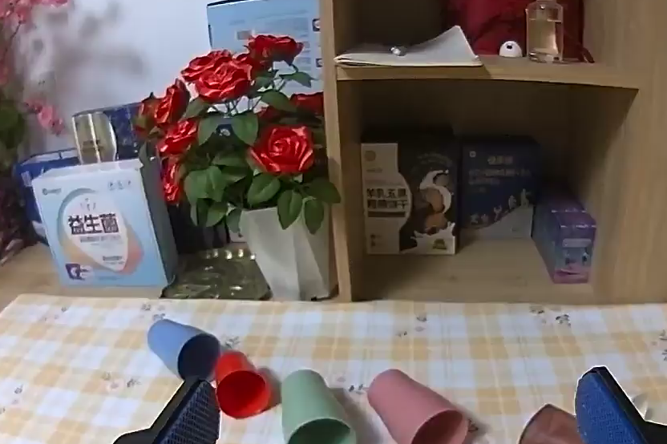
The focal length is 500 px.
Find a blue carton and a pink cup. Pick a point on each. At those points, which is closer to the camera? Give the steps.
Blue carton: pixel (501, 167), depth ≈ 94.4 cm
Pink cup: pixel (421, 420), depth ≈ 45.6 cm
Comparison: 45.6 < 94.4
Closer: pink cup
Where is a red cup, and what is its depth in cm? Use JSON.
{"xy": [242, 391], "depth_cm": 55.8}
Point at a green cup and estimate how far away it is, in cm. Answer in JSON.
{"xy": [327, 434], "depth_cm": 50.3}
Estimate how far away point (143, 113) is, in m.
0.722
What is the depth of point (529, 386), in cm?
58.4
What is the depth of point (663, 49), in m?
0.564
